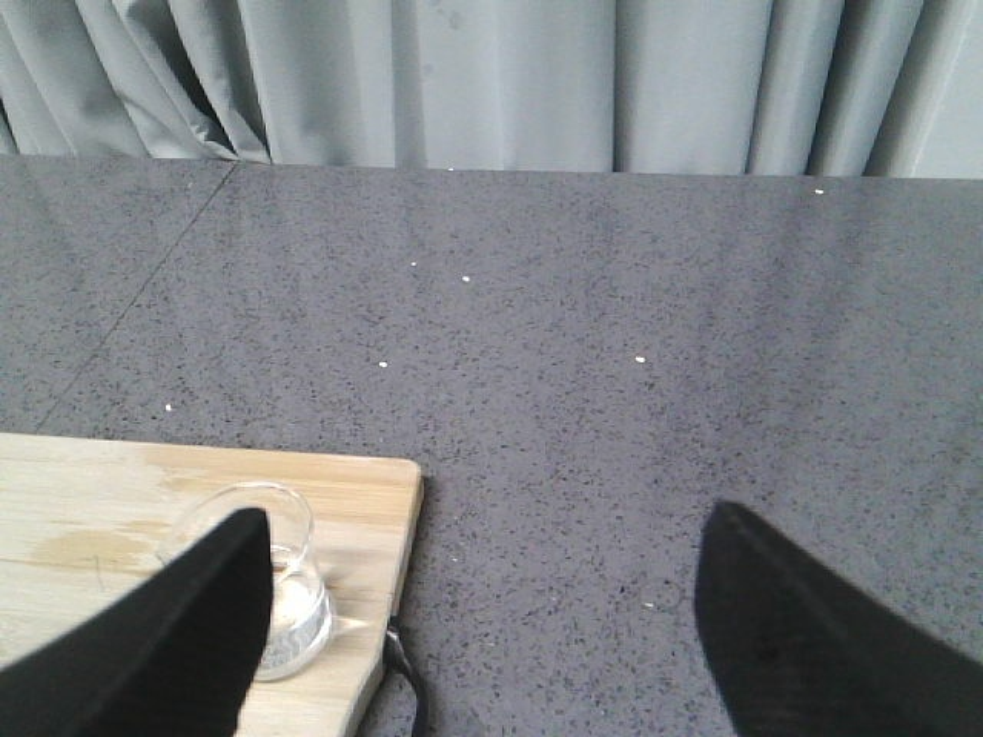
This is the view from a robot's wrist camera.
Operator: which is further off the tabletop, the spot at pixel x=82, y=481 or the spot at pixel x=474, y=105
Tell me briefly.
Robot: The one that's higher is the spot at pixel x=474, y=105.
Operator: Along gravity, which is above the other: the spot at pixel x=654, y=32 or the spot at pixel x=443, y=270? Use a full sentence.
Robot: Of the spot at pixel x=654, y=32 and the spot at pixel x=443, y=270, the spot at pixel x=654, y=32 is higher.
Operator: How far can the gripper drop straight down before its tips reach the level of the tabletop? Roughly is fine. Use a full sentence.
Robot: To bring its tips level with the tabletop, the hand must descend 0.19 m.
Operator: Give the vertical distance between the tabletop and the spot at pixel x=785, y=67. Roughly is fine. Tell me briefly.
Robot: The spot at pixel x=785, y=67 is 0.09 m above the tabletop.
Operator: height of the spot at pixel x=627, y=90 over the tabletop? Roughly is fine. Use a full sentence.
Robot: Measured up from the tabletop, the spot at pixel x=627, y=90 is at 0.06 m.
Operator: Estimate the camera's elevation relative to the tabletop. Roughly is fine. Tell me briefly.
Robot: The camera is 0.29 m above the tabletop.
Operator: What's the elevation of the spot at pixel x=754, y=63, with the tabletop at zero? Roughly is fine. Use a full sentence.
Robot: Measured up from the tabletop, the spot at pixel x=754, y=63 is at 0.09 m.
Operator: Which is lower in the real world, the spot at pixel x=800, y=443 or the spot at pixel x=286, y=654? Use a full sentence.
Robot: Of the spot at pixel x=800, y=443 and the spot at pixel x=286, y=654, the spot at pixel x=800, y=443 is lower.
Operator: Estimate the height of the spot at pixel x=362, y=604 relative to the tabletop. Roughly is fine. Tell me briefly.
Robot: The spot at pixel x=362, y=604 is 0.02 m above the tabletop.
